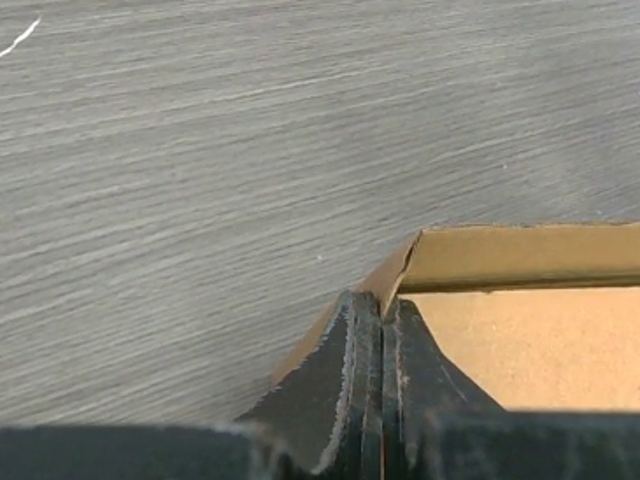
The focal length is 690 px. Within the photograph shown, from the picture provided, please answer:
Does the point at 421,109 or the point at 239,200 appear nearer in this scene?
the point at 239,200

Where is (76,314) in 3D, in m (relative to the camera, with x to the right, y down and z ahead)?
(-0.083, 0.025, 0.245)

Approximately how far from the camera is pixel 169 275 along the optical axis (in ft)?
0.850

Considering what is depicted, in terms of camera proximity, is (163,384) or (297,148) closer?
(163,384)

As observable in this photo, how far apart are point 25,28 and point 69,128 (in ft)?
0.160

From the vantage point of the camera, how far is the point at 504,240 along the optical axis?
0.512 feet

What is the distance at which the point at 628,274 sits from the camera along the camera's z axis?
0.632 feet

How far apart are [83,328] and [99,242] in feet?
0.106

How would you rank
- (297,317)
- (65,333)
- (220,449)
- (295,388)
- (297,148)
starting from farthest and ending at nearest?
(297,148) > (297,317) > (65,333) > (295,388) > (220,449)

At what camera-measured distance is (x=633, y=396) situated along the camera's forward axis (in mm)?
179

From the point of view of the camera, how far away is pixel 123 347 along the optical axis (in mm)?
245

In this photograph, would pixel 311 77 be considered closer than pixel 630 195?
Yes

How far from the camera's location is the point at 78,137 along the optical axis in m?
0.273

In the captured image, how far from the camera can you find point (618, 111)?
1.172 ft

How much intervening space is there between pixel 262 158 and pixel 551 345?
0.500 feet

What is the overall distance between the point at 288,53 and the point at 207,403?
6.30 inches

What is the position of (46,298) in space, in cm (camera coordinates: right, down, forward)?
(-9.2, 2.0, 24.5)

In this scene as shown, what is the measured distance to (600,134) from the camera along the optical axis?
0.346m

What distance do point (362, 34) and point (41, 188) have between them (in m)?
0.162

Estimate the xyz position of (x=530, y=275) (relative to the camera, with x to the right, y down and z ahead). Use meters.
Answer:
(0.057, 0.010, 0.182)

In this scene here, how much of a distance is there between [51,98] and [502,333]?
0.646ft

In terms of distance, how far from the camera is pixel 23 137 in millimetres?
267

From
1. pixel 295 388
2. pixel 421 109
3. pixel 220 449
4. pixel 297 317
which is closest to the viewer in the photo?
pixel 220 449
